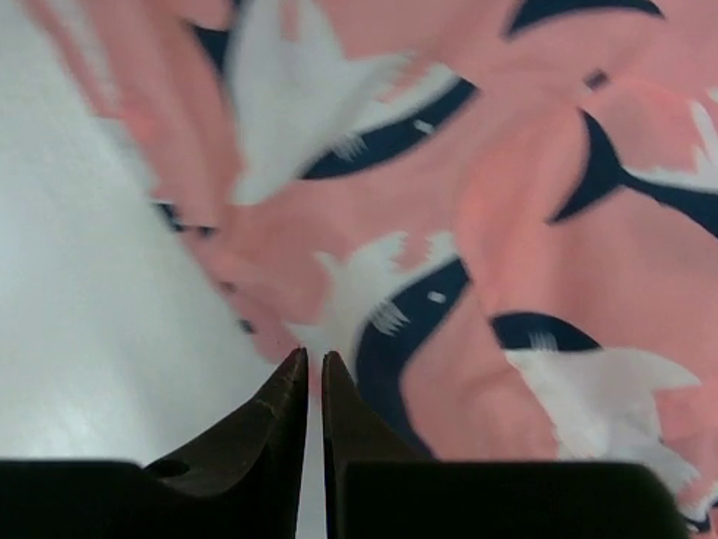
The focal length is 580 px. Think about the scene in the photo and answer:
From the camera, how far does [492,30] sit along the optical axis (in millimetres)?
214

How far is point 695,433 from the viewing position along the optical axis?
9.40 inches

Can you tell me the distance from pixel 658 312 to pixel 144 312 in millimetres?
201

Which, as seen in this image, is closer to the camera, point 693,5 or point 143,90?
point 143,90

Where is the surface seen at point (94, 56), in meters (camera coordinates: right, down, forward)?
(-0.088, -0.071, 0.191)

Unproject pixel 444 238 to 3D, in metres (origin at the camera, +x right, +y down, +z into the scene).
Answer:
(0.032, -0.012, 0.220)

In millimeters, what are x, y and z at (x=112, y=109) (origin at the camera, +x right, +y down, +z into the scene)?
(-84, -55, 196)

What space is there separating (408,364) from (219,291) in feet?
0.255

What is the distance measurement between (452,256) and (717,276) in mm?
112

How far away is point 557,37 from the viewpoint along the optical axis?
0.720ft

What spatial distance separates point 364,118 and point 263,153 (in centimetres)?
3.9

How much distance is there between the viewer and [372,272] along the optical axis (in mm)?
215

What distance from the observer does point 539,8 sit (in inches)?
8.51

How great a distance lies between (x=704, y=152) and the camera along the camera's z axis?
239 mm

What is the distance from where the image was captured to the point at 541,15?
0.710 ft

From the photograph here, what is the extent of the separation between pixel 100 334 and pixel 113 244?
3.5cm

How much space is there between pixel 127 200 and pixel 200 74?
0.051 meters

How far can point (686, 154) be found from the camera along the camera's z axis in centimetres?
23.7

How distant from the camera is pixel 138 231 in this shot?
0.208 meters

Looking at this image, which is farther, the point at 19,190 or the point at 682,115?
the point at 682,115
